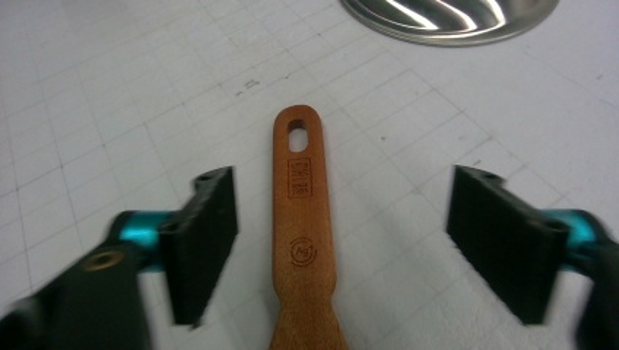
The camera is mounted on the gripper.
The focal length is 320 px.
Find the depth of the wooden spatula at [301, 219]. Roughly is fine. 0.13 m
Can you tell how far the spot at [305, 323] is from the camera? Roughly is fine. 0.11 m
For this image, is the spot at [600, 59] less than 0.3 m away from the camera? yep
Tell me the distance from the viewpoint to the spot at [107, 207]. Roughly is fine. 0.15 m
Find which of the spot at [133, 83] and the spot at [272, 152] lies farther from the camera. the spot at [133, 83]
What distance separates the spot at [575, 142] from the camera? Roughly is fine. 0.15 m
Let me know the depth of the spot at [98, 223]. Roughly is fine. 0.15 m
